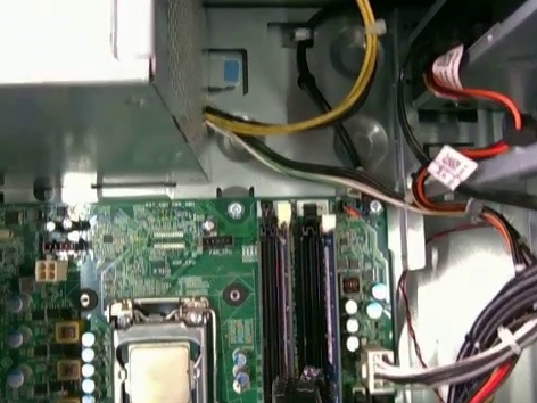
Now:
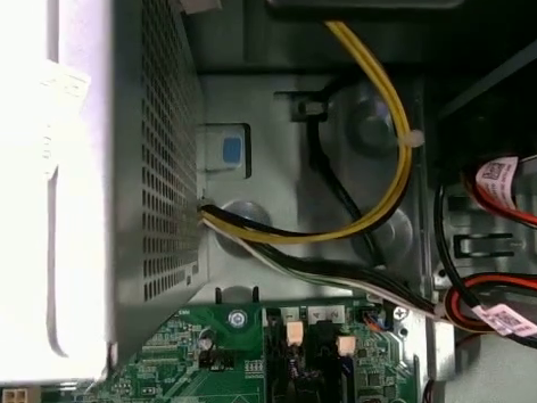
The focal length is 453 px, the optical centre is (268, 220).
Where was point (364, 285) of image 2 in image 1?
[344, 179]
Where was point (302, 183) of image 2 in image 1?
[291, 100]
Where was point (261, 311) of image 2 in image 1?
[256, 203]
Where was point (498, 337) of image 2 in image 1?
[465, 237]
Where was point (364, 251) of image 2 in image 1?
[346, 157]
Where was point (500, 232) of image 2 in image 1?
[463, 142]
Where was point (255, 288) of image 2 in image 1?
[251, 188]
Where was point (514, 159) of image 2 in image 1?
[461, 47]
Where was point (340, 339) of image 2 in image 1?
[323, 218]
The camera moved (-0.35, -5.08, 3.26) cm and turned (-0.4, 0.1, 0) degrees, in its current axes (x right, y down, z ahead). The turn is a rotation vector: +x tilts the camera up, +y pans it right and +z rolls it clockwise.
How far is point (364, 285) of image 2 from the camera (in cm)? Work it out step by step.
Match in image 1: (344, 179)
Lens distortion: small
Without the rotation = (344, 179) rotated by (0.4, -0.1, 0) degrees = (343, 176)
Disparity in y = 176 - 285 = -109 px
Pixels from centre = 176 - 220 = -44 px
Depth = (focal length × move down - pixels from centre × move ahead) / disparity = (453 × (-5.08) - (-44) × 3.26) / (-109) = (-2301.24 - (-143.44)) / (-109) = -2157.8 / (-109) = 19.8 cm
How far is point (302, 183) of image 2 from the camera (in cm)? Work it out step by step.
Match in image 1: (291, 100)
Lens distortion: small
Without the rotation = (291, 100) rotated by (0.4, -0.1, 0) degrees = (290, 97)
Disparity in y = 97 - 183 = -86 px
Pixels from centre = 97 - 220 = -123 px
Depth = (focal length × move down - pixels from centre × move ahead) / disparity = (453 × (-5.08) - (-123) × 3.26) / (-86) = (-2301.24 - (-400.98)) / (-86) = -1900.26 / (-86) = 22.1 cm
